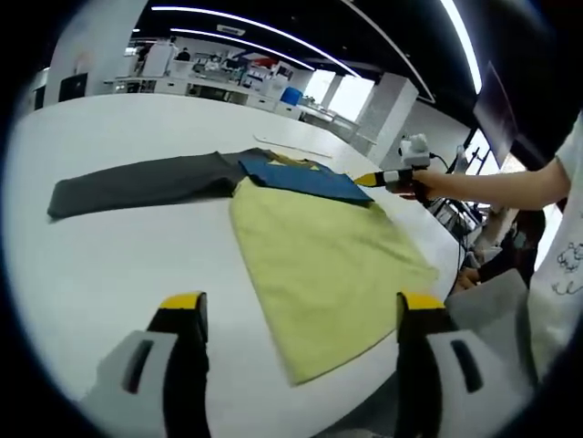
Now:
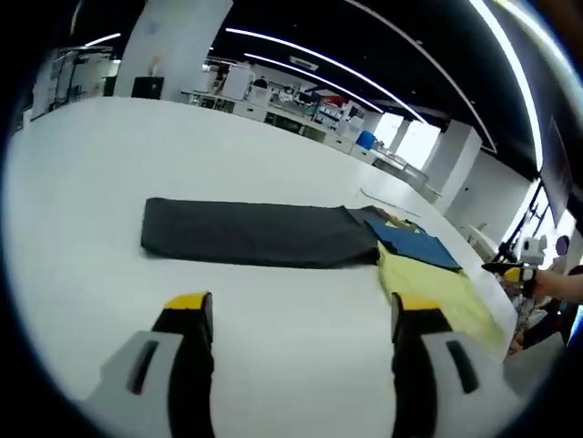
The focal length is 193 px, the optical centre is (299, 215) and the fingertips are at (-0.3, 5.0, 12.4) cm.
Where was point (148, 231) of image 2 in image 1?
[54, 204]
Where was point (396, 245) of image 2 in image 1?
[267, 177]
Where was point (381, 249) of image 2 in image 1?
[244, 182]
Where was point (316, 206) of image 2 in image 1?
[188, 156]
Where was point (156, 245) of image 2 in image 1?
[58, 212]
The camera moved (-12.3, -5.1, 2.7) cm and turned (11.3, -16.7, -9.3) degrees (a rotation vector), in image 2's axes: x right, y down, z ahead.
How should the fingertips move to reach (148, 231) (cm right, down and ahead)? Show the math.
Match in image 1: (54, 204)
Lens distortion: too large to triangulate
Depth by eye ~ 14.0 cm
Right of the camera ~ -14.3 cm
Down from the camera ~ 1.5 cm
Offset = (right, down, depth) - fingertips = (-14.3, 1.5, 14.0) - (-0.3, 5.0, 12.4) = (-14.0, -3.5, 1.6) cm
Is that point where the fingertips would close? no
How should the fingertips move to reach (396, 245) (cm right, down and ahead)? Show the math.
Match in image 1: (267, 177)
Lens distortion: too large to triangulate
Depth by eye ~ 32.1 cm
Right of the camera ~ 17.9 cm
Down from the camera ~ 5.5 cm
Offset = (right, down, depth) - fingertips = (17.9, 5.5, 32.1) - (-0.3, 5.0, 12.4) = (18.2, 0.5, 19.7) cm
Is that point where the fingertips would close? no
